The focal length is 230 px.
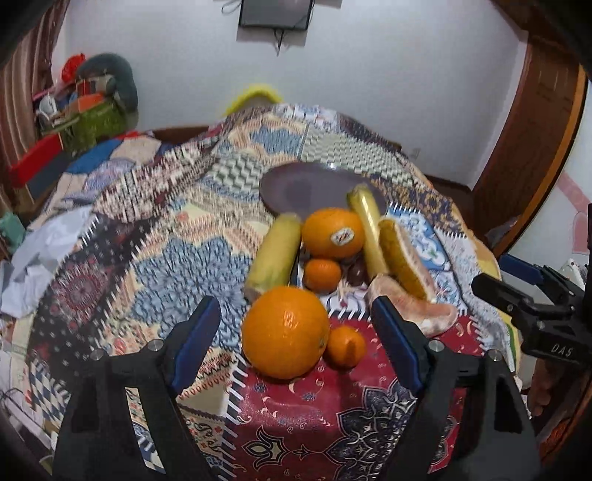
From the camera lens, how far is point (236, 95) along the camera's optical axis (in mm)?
1209

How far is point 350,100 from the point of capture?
1.292 m

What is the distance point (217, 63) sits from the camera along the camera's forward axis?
102.5 centimetres

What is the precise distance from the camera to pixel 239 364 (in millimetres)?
149

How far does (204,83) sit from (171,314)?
1.494 m

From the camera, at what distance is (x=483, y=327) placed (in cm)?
19.2

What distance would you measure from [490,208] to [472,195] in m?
0.296

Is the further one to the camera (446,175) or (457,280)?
(446,175)

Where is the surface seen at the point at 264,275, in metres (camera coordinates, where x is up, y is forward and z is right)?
(-0.030, 0.192, -0.027)

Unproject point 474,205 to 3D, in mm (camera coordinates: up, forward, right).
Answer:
(343, 1725, 1767)

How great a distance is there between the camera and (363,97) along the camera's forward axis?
1.274 m

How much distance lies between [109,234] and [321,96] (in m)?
1.450

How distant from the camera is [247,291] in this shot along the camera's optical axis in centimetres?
19.4

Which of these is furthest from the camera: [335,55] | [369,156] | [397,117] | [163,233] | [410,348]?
[397,117]

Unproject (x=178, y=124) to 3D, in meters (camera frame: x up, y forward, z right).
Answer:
(0.803, 1.277, -0.818)

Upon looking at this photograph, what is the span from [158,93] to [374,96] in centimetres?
146.6

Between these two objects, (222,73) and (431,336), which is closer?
(431,336)

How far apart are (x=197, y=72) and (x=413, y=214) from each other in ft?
4.813

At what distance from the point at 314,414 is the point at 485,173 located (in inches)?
96.10

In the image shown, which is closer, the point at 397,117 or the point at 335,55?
the point at 335,55

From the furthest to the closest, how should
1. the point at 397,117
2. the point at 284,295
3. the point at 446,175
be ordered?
1. the point at 446,175
2. the point at 397,117
3. the point at 284,295

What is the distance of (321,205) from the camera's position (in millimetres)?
331

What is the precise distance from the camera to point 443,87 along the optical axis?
1.145m
